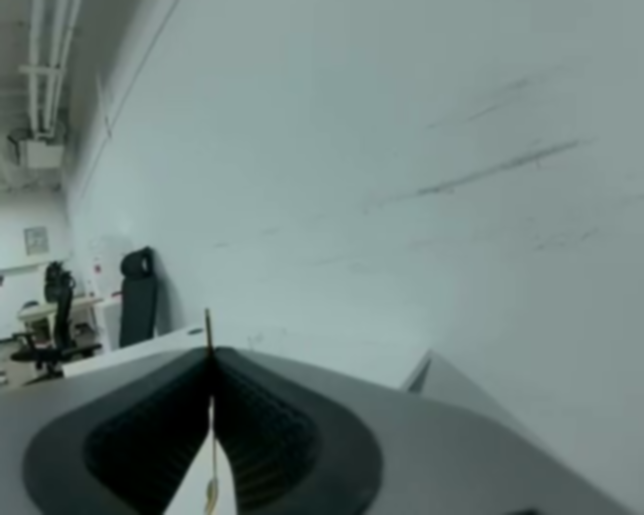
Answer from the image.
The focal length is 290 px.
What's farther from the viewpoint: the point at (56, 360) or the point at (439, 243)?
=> point at (56, 360)
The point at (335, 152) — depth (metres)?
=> 0.661
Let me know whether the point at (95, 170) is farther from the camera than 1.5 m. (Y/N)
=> Y.
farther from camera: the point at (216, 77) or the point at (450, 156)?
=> point at (216, 77)
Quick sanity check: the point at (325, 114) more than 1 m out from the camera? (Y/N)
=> N.
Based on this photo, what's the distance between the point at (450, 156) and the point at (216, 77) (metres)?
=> 0.793
